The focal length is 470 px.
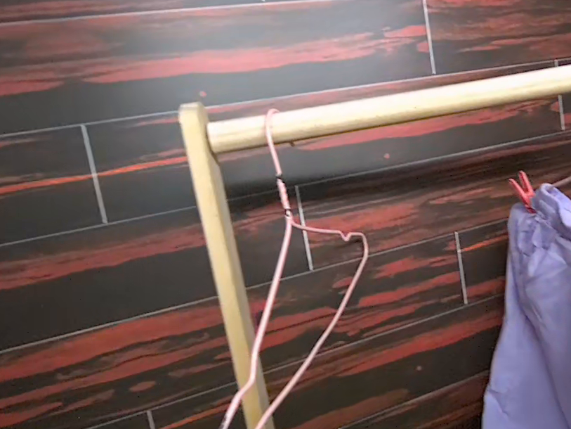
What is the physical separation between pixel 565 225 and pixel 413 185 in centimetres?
22.3

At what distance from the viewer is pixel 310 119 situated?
17.67 inches

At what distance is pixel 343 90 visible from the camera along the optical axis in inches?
25.07

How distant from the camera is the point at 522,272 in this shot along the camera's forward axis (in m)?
0.59

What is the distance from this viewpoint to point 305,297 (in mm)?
662

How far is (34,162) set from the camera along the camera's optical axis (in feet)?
1.98

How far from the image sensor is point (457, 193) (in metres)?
0.67

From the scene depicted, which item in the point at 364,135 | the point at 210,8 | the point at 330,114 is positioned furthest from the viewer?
the point at 364,135

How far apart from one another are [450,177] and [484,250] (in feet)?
0.41

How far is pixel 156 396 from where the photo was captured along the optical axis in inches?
25.51

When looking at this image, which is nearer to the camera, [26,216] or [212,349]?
[26,216]

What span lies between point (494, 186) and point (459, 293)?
6.54 inches

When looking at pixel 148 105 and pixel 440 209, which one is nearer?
pixel 148 105

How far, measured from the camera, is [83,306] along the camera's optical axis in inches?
24.65

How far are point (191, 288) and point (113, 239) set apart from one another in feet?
0.34

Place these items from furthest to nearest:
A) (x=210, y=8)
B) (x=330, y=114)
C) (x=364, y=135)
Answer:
(x=364, y=135) → (x=210, y=8) → (x=330, y=114)

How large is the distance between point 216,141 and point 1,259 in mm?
310

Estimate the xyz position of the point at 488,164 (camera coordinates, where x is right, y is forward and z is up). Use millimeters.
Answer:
(314, 678, 71)

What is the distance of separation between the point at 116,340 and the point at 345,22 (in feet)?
1.54

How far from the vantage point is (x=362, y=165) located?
652 mm

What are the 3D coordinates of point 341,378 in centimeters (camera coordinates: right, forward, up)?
(8.5, 68.0, -21.8)

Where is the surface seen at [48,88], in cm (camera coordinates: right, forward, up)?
(-24.8, 59.6, 13.0)
